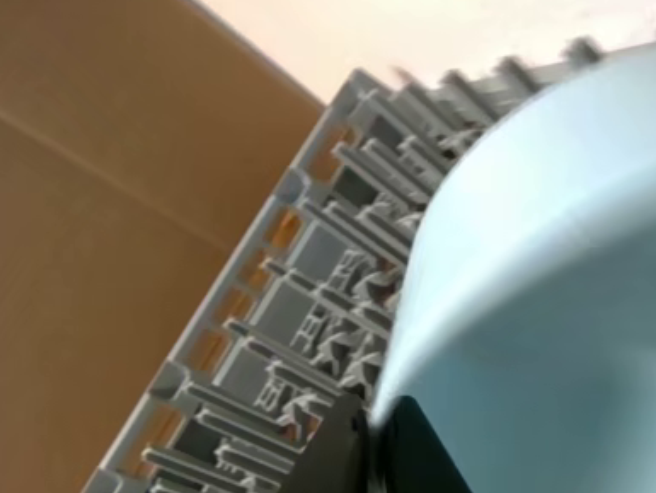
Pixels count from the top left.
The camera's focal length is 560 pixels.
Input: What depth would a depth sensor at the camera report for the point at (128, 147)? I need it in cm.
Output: 61.4 centimeters.
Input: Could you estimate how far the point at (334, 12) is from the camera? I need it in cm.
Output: 48.4 centimeters.
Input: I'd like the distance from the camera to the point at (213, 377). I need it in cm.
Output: 47.1 centimeters.
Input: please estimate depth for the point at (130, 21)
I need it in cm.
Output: 59.7 centimeters.
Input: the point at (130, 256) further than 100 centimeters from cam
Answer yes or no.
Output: No.
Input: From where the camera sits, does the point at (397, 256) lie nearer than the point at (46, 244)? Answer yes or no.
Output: Yes.
